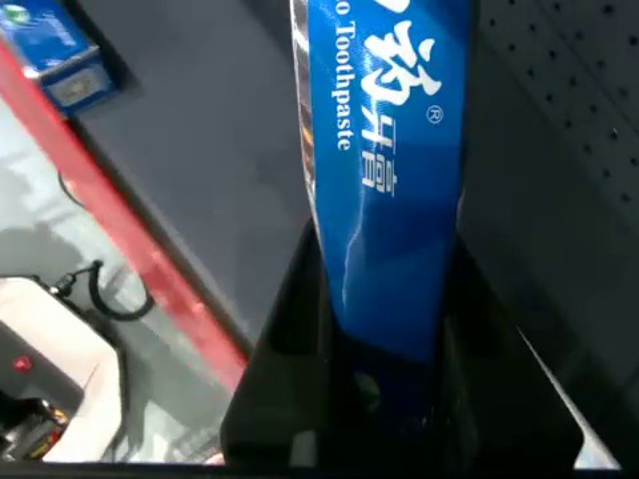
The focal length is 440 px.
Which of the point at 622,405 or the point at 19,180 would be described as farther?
the point at 19,180

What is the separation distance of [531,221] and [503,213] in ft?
0.080

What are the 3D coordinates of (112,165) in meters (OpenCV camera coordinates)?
(-0.123, -0.044, 0.265)

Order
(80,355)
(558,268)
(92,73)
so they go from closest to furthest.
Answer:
(92,73), (558,268), (80,355)

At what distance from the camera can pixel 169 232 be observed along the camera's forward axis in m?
0.261

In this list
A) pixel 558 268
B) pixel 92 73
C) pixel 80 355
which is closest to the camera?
pixel 92 73

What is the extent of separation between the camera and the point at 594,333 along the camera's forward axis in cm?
30.5

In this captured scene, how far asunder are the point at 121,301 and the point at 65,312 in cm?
16.5

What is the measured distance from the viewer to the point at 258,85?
0.286 metres

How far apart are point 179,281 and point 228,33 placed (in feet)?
0.544

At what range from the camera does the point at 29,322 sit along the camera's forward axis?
910mm

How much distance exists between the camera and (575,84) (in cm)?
30.8

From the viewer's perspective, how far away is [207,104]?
0.274 meters

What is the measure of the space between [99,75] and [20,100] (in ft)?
0.228

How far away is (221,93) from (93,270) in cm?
95.9

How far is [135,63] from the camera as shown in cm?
27.3

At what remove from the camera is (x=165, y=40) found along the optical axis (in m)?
0.280

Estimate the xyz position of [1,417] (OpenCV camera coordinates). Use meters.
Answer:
(-0.625, 0.351, 0.879)

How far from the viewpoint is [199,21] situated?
288 millimetres

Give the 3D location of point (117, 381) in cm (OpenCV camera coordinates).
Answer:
(-42.0, 29.8, 92.5)

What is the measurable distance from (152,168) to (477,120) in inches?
9.03

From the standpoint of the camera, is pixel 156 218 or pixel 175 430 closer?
pixel 156 218

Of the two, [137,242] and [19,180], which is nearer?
[137,242]
